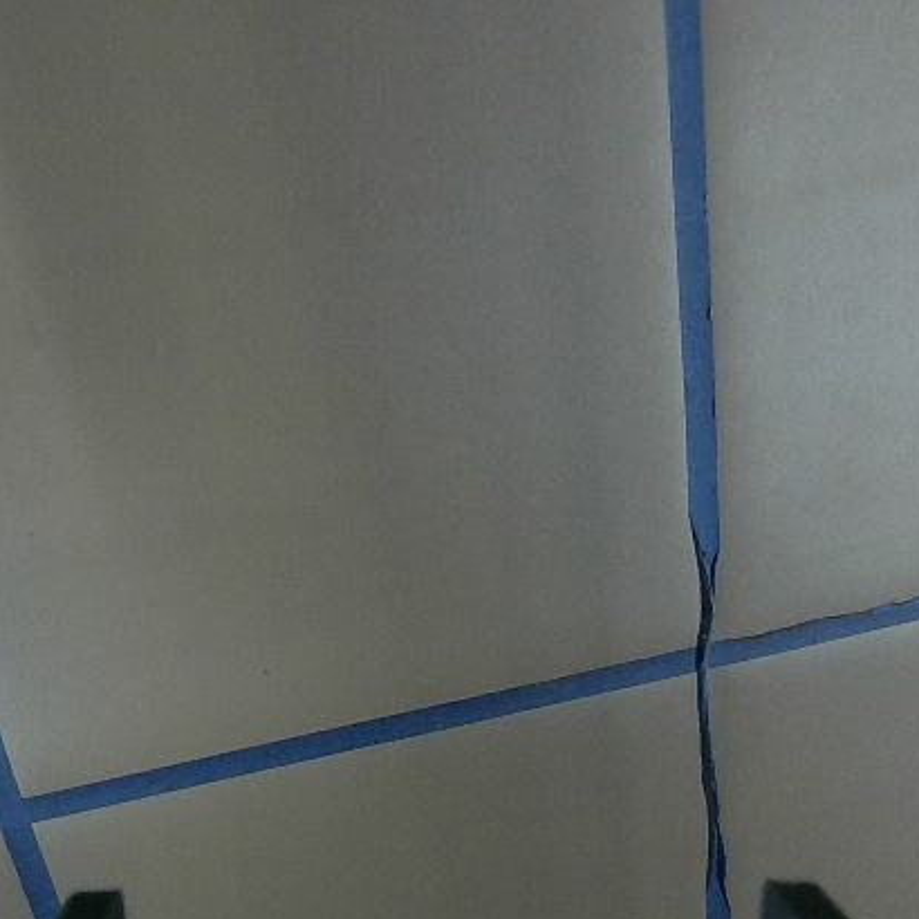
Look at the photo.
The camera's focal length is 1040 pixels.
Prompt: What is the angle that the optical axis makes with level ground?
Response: About 68 degrees.

